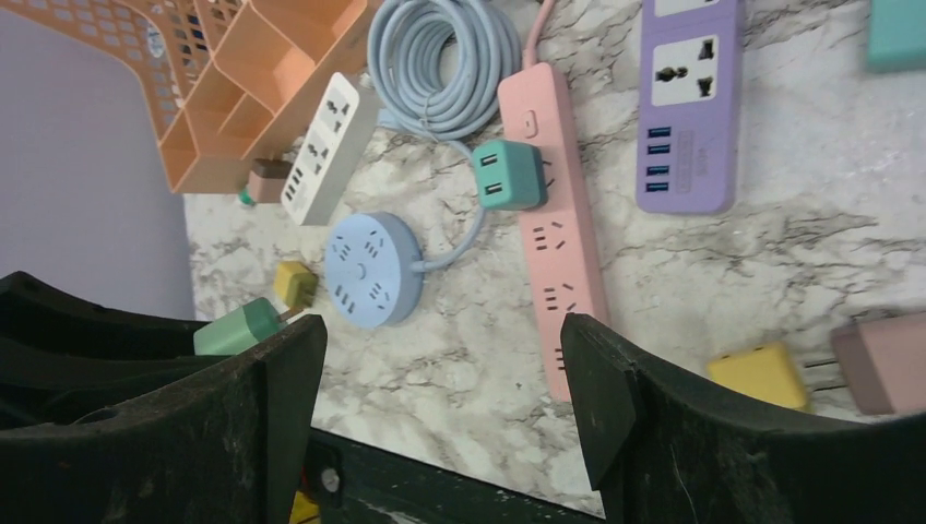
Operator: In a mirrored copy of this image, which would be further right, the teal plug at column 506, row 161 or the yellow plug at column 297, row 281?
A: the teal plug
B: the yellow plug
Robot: B
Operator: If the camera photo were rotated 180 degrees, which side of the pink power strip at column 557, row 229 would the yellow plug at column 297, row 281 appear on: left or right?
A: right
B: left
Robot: A
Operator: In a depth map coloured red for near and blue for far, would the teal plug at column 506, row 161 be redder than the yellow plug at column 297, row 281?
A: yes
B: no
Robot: A
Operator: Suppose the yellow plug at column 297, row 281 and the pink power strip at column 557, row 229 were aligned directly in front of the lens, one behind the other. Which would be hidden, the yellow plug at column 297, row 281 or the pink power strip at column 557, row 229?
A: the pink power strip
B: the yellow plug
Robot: B
